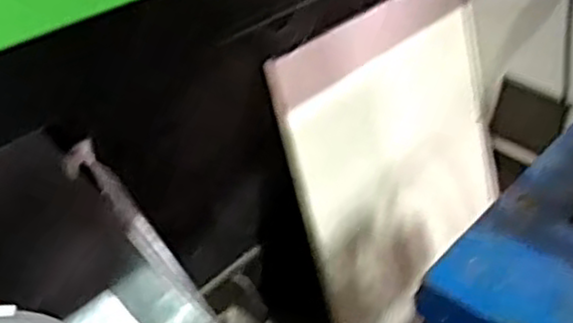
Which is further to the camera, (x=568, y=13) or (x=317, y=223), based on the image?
(x=568, y=13)

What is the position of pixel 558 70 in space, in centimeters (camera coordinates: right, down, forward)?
(47.7, -16.0, 130.3)

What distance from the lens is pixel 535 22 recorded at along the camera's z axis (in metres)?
1.33

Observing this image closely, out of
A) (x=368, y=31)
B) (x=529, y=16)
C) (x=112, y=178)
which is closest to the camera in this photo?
(x=112, y=178)

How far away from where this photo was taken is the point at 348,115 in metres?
1.19

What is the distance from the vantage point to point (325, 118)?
114.9 cm

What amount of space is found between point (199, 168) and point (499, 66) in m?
0.67

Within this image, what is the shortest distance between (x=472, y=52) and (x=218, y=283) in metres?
0.65

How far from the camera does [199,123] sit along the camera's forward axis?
3.359 feet

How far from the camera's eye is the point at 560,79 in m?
1.31

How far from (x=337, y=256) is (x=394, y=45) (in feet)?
1.21

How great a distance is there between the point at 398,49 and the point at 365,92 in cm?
11.1

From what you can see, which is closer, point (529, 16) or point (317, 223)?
point (317, 223)

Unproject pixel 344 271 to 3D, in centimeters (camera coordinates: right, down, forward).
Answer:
(9.4, 17.7, 120.9)

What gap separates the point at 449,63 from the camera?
54.90 inches

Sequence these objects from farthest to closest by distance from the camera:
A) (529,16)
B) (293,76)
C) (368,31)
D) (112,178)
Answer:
(529,16)
(368,31)
(293,76)
(112,178)

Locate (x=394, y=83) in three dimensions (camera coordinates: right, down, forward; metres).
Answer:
(0.184, -0.133, 1.276)

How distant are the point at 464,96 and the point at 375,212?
0.35 metres

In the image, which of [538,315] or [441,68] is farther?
[441,68]

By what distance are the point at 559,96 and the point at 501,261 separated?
800mm

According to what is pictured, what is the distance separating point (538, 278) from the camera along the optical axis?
0.59 m

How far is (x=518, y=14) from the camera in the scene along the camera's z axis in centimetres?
136.1

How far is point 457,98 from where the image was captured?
1435 millimetres
